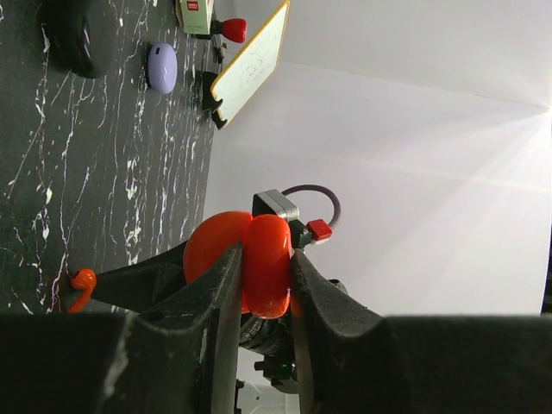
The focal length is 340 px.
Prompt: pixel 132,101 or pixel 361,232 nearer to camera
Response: pixel 132,101

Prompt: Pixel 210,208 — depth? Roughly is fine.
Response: about 89 centimetres

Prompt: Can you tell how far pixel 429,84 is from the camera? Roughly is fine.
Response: about 94 centimetres

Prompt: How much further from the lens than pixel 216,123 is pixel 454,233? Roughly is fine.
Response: about 15 centimetres

